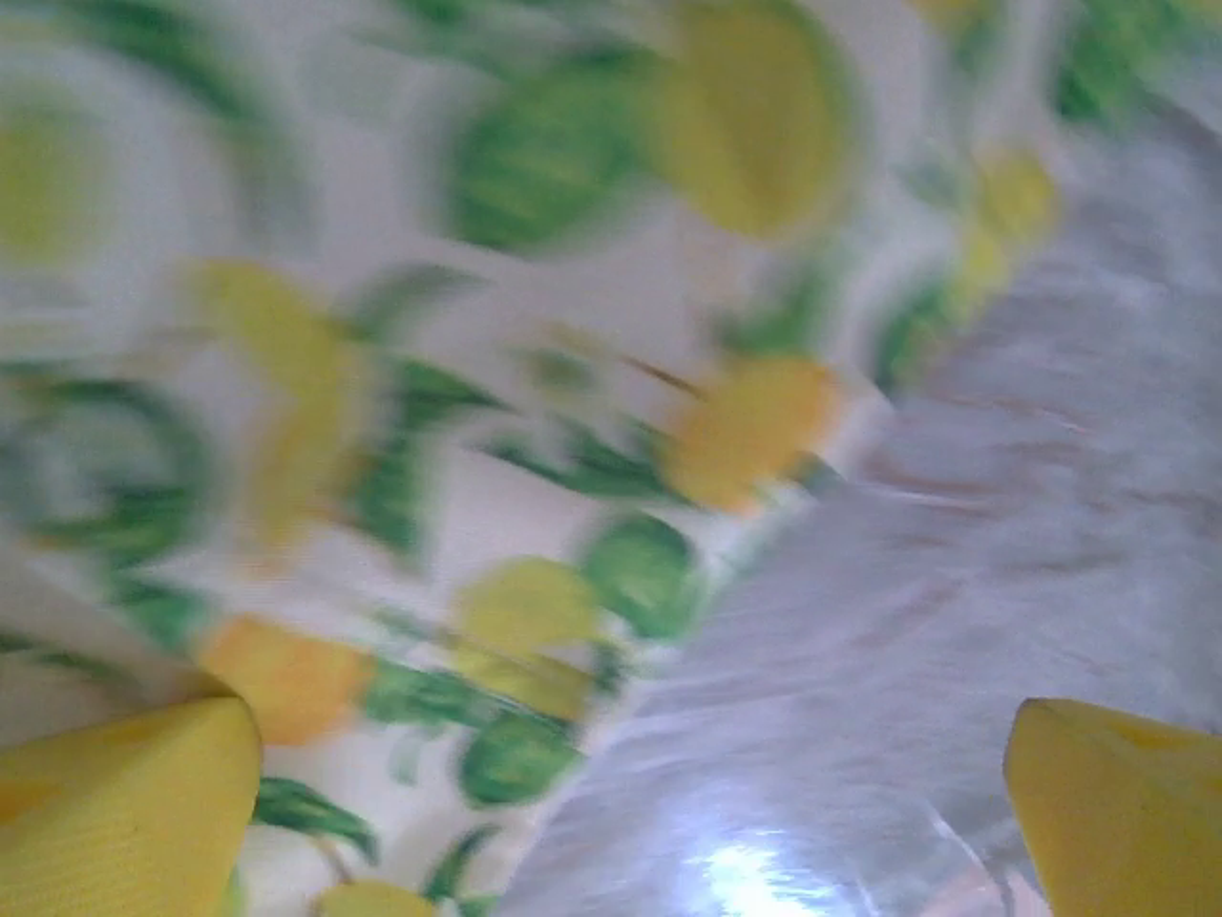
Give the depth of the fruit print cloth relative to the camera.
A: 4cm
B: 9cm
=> B: 9cm
